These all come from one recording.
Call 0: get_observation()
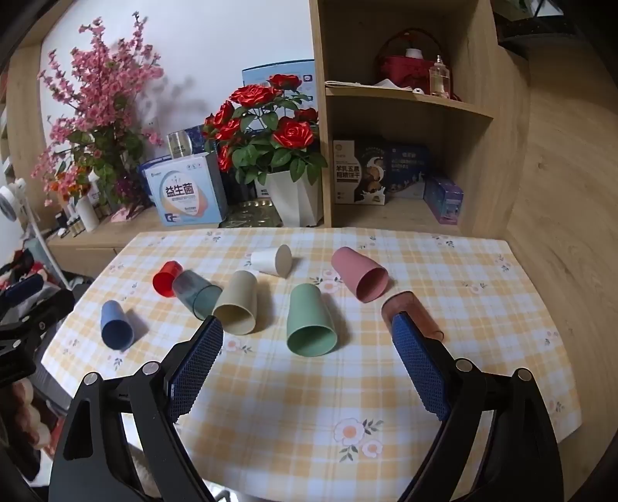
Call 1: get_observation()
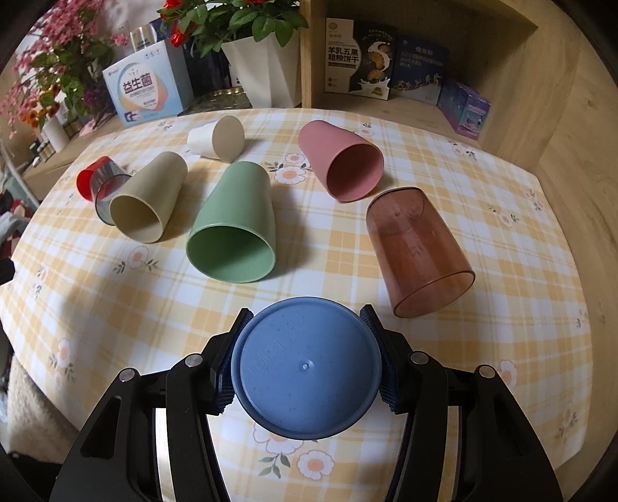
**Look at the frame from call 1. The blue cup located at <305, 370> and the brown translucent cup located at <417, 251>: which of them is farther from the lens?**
the brown translucent cup

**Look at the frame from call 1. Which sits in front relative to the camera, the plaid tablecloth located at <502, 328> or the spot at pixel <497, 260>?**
the plaid tablecloth located at <502, 328>

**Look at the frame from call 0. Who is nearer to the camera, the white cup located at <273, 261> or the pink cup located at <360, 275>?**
the pink cup

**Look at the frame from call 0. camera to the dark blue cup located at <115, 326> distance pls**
37.0 cm

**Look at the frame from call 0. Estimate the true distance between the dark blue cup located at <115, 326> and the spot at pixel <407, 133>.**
103.7 cm

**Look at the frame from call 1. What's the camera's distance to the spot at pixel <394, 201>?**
18.1 cm

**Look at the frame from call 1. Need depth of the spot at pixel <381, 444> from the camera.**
13.1 cm

